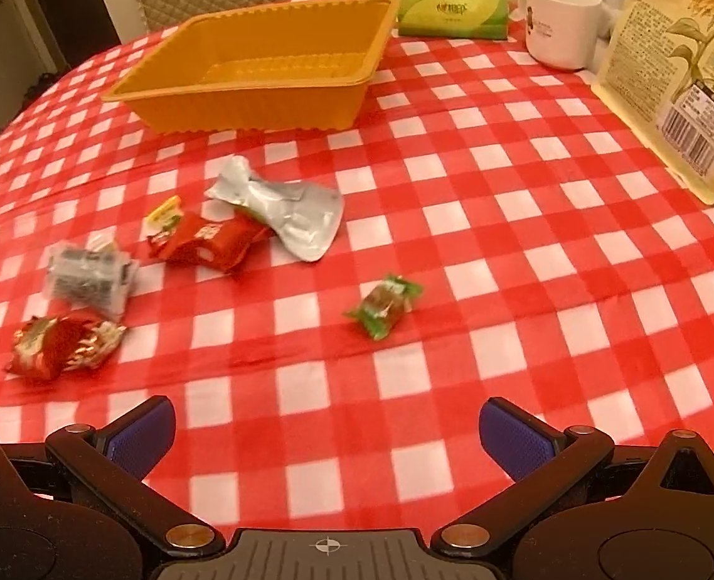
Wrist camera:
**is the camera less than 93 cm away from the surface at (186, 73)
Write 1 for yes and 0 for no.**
1

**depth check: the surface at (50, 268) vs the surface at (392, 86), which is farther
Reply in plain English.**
The surface at (392, 86) is further.

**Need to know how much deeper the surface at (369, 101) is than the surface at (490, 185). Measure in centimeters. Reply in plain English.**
8.7 cm.

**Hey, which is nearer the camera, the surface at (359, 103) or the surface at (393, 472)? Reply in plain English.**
Should be the surface at (393, 472).

